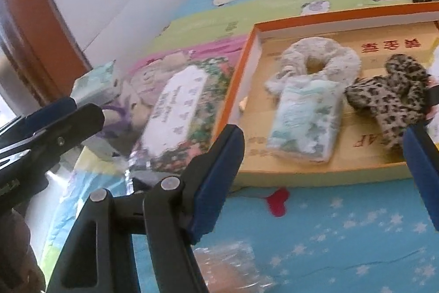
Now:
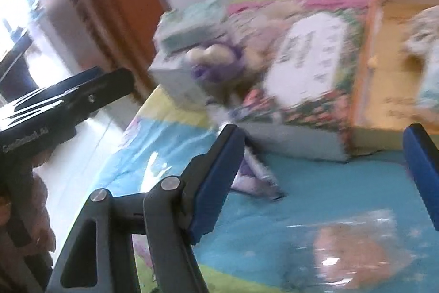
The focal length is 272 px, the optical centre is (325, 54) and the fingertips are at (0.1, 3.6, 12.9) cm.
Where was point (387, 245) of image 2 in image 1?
[245, 272]
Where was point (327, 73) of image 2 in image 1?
[184, 125]
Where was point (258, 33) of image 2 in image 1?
[153, 87]
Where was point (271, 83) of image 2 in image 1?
[146, 137]
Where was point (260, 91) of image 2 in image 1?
[139, 144]
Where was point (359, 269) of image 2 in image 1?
[218, 292]
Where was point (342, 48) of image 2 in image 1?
[200, 99]
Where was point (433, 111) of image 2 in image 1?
[283, 150]
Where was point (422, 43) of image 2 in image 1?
[280, 81]
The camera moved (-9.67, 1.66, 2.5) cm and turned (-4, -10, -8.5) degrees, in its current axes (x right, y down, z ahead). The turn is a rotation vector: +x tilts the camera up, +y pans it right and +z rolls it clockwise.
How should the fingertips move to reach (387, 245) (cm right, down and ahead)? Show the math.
Match in image 1: (245, 272)
Lens distortion: too large to triangulate
Depth ≈ 14.2 cm
Right of the camera ≈ 4.1 cm
Down from the camera ≈ 12.5 cm
From the fingertips = (right, down, depth) − fingertips = (4.1, 12.5, 14.2) − (0.1, 3.6, 12.9) = (4.0, 8.9, 1.3) cm
Between the fingers? no
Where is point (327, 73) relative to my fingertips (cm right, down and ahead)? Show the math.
Match in image 1: (184, 125)
Lens distortion: too large to triangulate
Depth ≈ 21.4 cm
Right of the camera = (x − centre x) × depth ÷ focal length = (327 − 325) × 21.4 ÷ 272 = 0.2 cm
Down from the camera = (y − centre y) × depth ÷ focal length = (73 − 54) × 21.4 ÷ 272 = 1.5 cm
From the fingertips = (right, down, depth) − fingertips = (0.2, 1.5, 21.4) − (0.1, 3.6, 12.9) = (0.1, -2.1, 8.5) cm
Between the fingers? no
